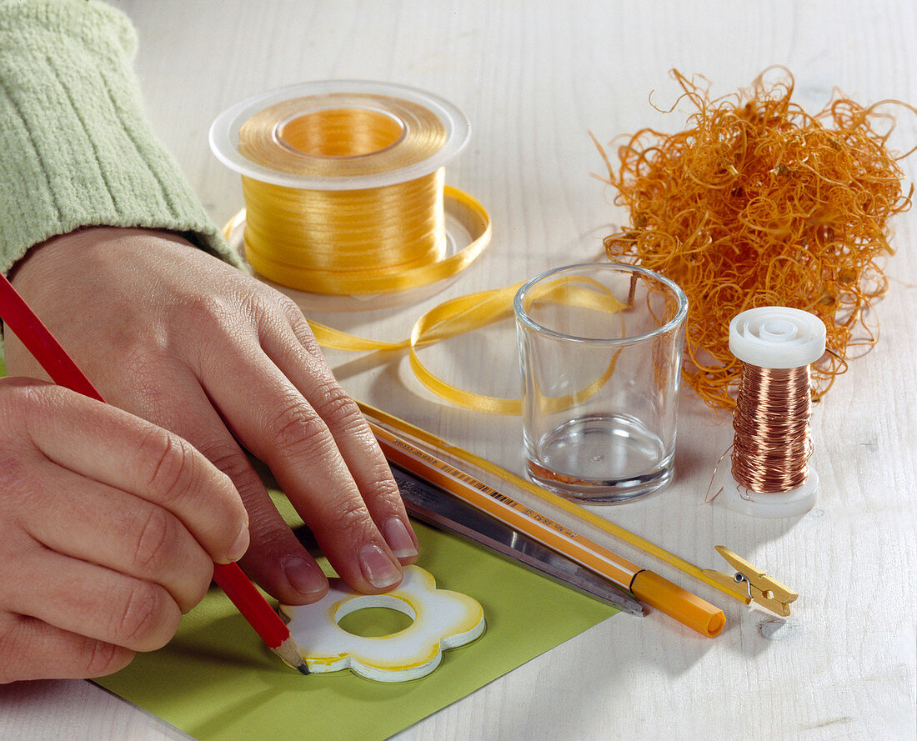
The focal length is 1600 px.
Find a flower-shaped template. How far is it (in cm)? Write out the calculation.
Position in the image: (393, 648)
Endpoints: (295, 638), (483, 619)
Apparent span = √((483 - 295)² + (638 - 619)²) = 189 px
True span ≈ 5.0 cm
Depth = focal length × true span / apparent span = 1600 × 5.0 / 189 = 42.3 cm
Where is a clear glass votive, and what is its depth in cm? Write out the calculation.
Position in the image: (599, 380)
Endpoints: (599, 264), (602, 503)
Apparent span = √((602 - 599)² + (503 - 264)²) = 239 px
True span ≈ 7.2 cm
Depth = focal length × true span / apparent span = 1600 × 7.2 / 239 = 48.2 cm
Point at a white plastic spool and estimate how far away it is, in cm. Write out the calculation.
Position in the image: (775, 352)
Endpoints: (769, 518), (779, 307)
Apparent span = √((779 - 769)² + (518 - 307)²) = 211 px
True span ≈ 6.1 cm
Depth = focal length × true span / apparent span = 1600 × 6.1 / 211 = 46.3 cm
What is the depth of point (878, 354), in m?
0.542
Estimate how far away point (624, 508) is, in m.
0.474
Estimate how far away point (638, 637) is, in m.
0.426
